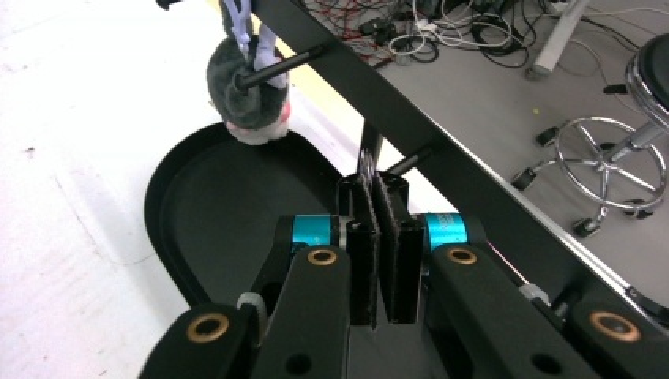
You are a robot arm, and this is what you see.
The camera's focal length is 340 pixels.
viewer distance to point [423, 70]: 1.31 m
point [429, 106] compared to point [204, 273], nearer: Point [204, 273]
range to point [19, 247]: 0.28 m
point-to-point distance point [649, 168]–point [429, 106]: 0.75 m
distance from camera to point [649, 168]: 1.14 m
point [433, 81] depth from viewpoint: 1.29 m
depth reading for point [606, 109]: 1.27 m
